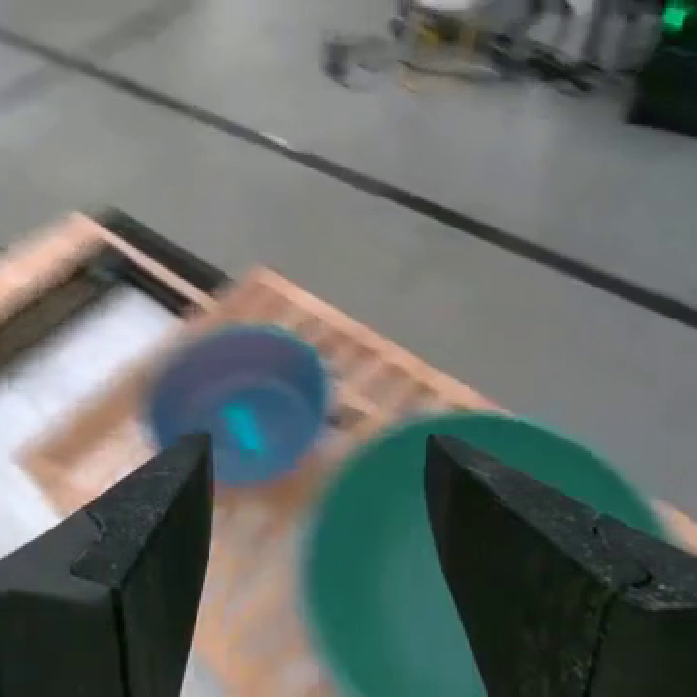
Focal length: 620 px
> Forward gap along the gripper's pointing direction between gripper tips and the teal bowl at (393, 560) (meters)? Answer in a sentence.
In the gripper's forward direction, the gap from the tips to the teal bowl at (393, 560) measures 0.154 meters.
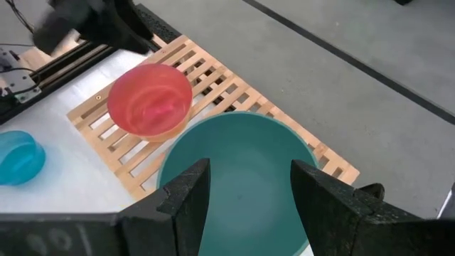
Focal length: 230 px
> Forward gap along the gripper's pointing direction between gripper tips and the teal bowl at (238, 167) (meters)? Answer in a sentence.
In the gripper's forward direction, the gap from the tips to the teal bowl at (238, 167) measures 0.140 meters.
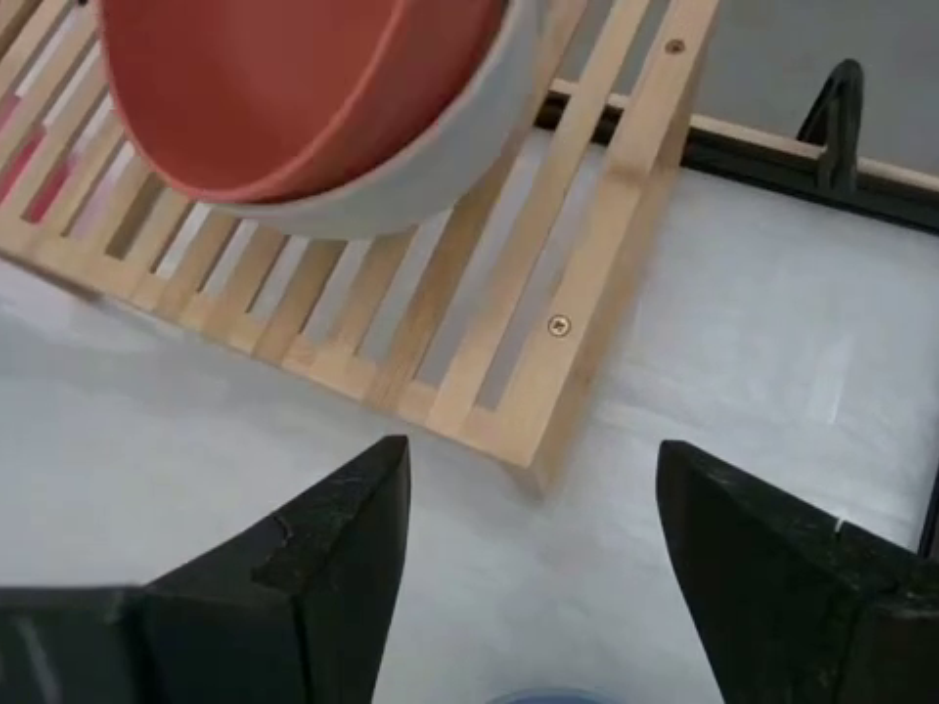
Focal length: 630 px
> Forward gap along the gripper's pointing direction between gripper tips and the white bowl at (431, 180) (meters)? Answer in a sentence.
In the gripper's forward direction, the gap from the tips to the white bowl at (431, 180) measures 0.113 meters.
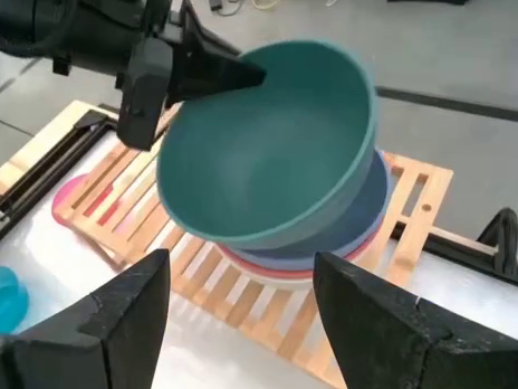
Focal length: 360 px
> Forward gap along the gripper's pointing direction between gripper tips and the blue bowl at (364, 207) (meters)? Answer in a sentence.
In the gripper's forward direction, the gap from the tips to the blue bowl at (364, 207) measures 0.151 meters.
